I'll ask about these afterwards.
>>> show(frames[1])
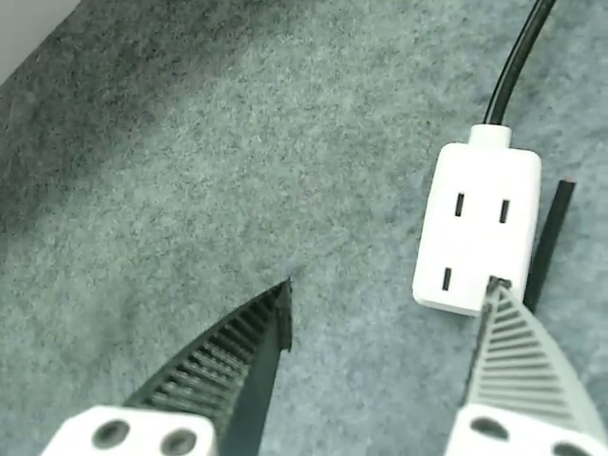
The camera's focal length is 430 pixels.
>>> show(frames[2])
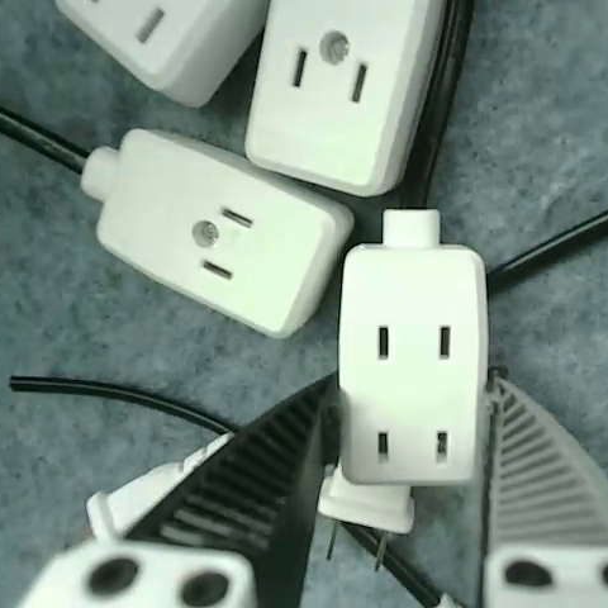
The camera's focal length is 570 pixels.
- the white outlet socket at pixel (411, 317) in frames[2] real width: 2.8 cm.
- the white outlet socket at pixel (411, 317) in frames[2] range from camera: 10.8 cm.
